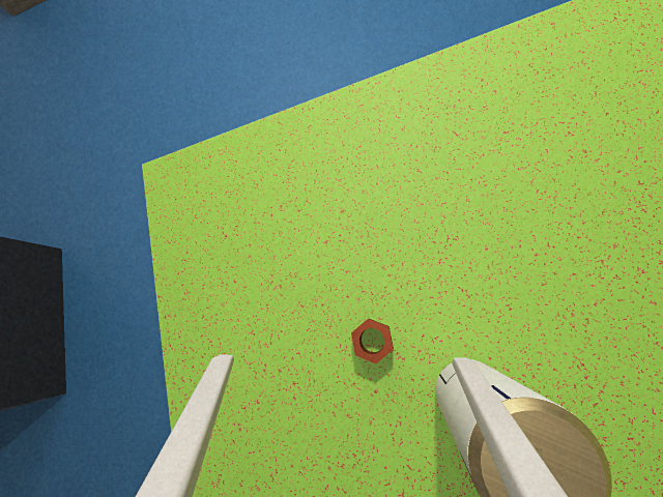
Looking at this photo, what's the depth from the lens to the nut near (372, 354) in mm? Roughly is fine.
259 millimetres.
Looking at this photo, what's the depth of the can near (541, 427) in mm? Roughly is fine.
129 millimetres.
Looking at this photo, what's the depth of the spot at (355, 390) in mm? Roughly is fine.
272 millimetres.
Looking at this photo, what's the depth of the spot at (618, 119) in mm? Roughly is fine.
273 millimetres.
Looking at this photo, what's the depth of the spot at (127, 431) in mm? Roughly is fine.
1125 millimetres.
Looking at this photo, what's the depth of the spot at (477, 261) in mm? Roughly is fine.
273 millimetres.
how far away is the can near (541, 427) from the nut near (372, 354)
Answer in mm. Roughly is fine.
141 millimetres.
